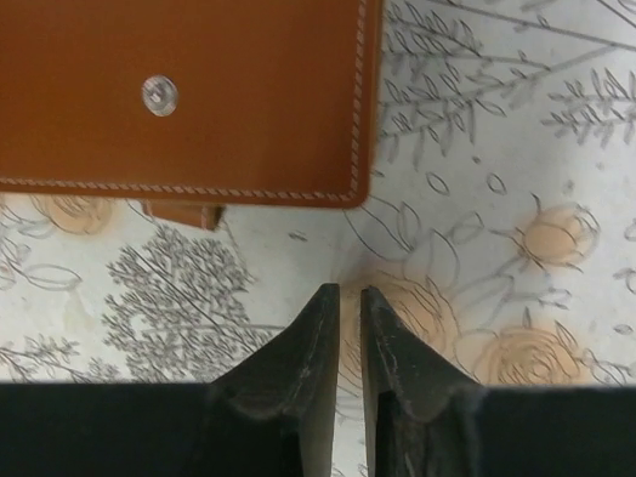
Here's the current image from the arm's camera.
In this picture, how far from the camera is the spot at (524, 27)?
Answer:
Approx. 5.1 inches
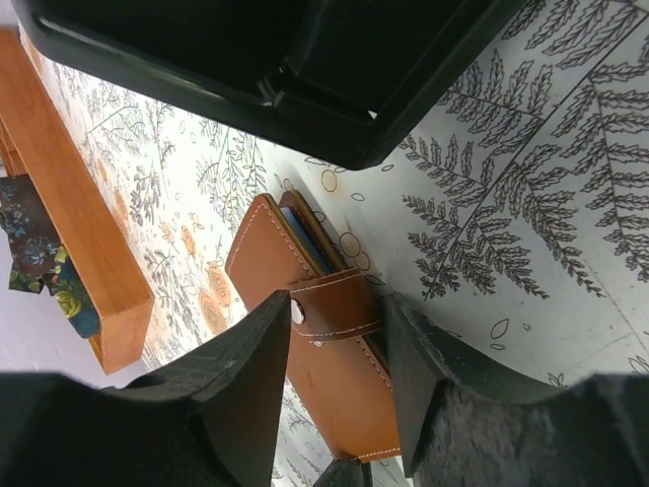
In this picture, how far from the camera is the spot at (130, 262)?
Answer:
Approx. 16.6 inches
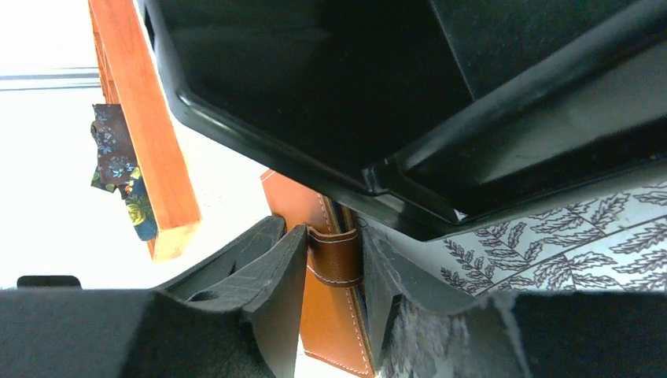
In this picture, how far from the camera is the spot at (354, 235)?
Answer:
Approx. 5.5 inches
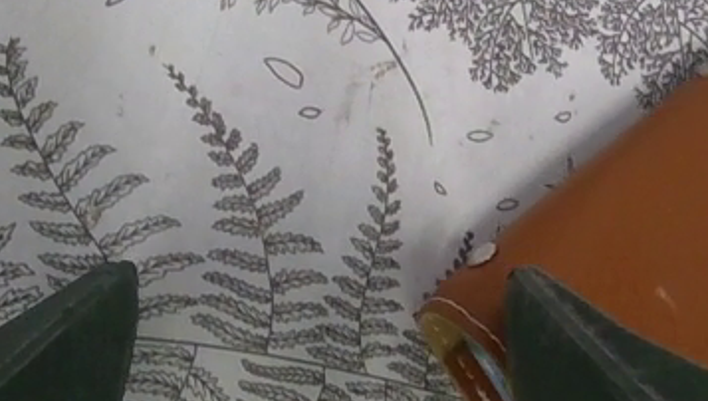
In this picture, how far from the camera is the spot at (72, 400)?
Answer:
Approx. 4.5 inches
